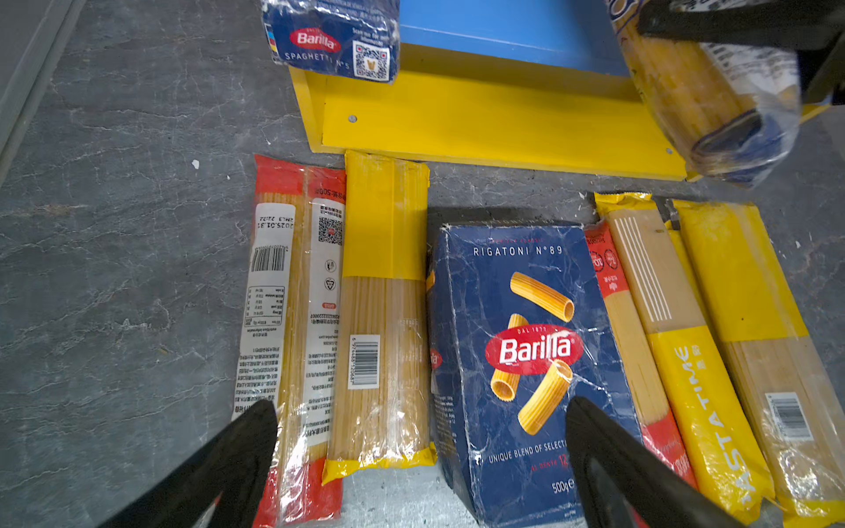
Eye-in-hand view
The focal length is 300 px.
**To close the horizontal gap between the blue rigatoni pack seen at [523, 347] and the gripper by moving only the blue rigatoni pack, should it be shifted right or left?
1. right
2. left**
2

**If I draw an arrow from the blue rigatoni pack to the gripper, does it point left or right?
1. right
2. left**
2

